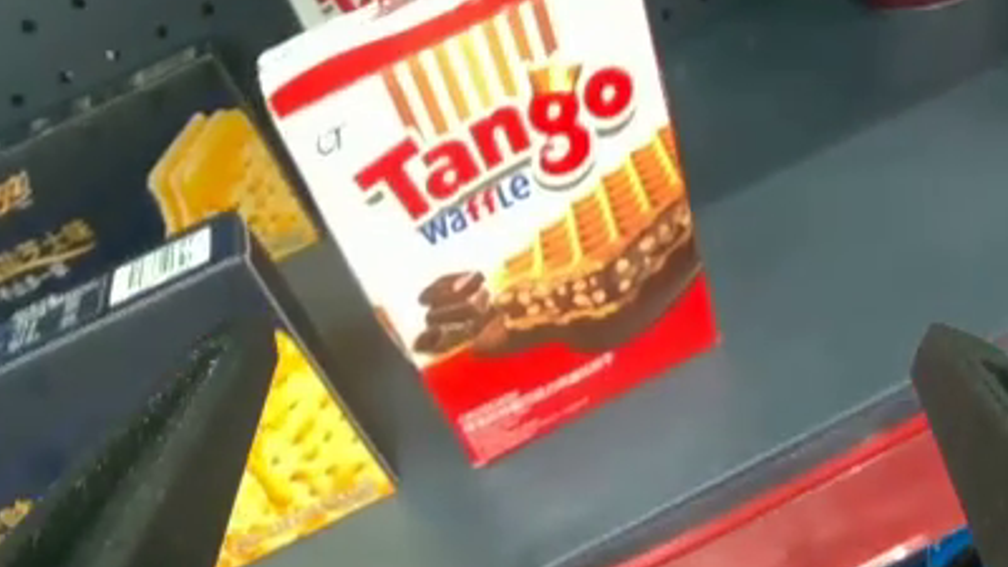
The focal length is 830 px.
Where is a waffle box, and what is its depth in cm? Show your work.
Pixel: (469, 109)
Opposite edges: (353, 268), (666, 111)
Size in the image = √((666 − 353)² + (268 − 111)²) = 350 px
Real size ≈ 9.8 cm
Distance = focal length × real size ÷ size in the image = 830 × 9.8 ÷ 350 = 23.2 cm
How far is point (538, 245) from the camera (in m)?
0.244
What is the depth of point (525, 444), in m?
0.290
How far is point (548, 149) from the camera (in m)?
0.229
